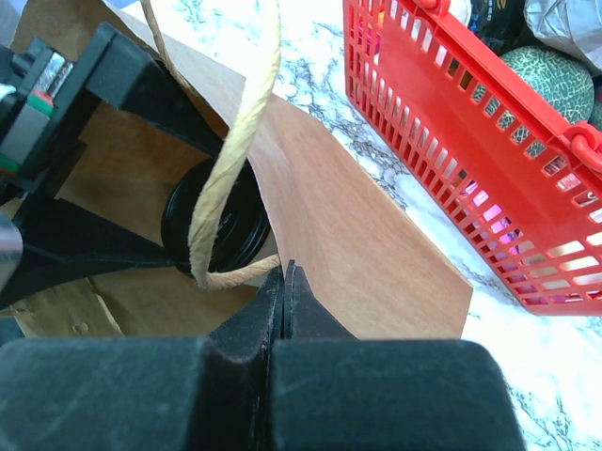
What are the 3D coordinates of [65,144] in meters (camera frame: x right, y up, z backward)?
(-0.097, 0.034, -0.149)

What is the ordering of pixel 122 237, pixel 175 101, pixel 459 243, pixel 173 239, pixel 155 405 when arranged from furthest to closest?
1. pixel 459 243
2. pixel 173 239
3. pixel 122 237
4. pixel 175 101
5. pixel 155 405

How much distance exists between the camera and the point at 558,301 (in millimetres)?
358

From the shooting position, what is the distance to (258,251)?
0.23 metres

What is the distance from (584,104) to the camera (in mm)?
349

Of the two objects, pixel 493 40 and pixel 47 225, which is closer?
pixel 47 225

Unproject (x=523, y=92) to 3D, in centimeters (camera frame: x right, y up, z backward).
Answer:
(15.0, 9.2, -24.9)

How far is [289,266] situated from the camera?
0.14 metres

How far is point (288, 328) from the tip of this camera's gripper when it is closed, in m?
0.06

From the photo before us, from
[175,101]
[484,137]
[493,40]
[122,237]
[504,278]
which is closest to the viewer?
[175,101]

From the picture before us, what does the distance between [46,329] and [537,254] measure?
1.268 feet

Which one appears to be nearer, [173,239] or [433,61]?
[173,239]

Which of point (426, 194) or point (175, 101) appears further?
point (426, 194)

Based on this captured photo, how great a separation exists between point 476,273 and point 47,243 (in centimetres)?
43.0

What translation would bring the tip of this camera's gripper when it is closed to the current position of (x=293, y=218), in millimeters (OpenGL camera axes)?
(1, 24, -23)

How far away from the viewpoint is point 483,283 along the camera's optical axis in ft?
1.44

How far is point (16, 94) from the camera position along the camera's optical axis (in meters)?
0.12

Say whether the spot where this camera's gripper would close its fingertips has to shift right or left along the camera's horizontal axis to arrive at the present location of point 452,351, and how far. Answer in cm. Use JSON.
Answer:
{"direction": "right", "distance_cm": 1.9}

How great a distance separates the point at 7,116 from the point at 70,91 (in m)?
0.02

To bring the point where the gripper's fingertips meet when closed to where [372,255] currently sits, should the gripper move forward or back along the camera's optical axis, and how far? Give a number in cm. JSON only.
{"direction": "forward", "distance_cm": 8.7}

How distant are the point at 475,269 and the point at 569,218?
6.86 inches

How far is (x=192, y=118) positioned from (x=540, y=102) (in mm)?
226

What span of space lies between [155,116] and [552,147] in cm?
24.7

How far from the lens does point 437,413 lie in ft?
0.10

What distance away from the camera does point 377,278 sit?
0.23 m

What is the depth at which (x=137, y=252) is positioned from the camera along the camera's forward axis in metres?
0.22

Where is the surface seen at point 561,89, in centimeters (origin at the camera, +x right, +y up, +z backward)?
(24.0, 12.9, -34.0)
